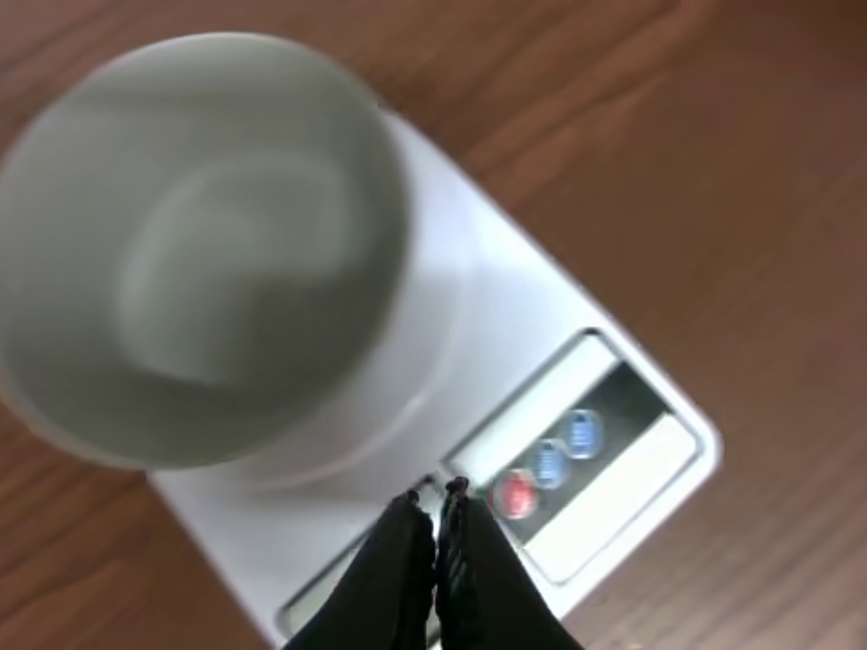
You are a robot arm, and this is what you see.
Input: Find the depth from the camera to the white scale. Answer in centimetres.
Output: 19.7 cm
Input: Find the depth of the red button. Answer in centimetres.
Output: 19.0 cm
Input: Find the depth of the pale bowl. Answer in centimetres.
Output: 19.8 cm
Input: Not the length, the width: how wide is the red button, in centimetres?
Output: 1.5 cm
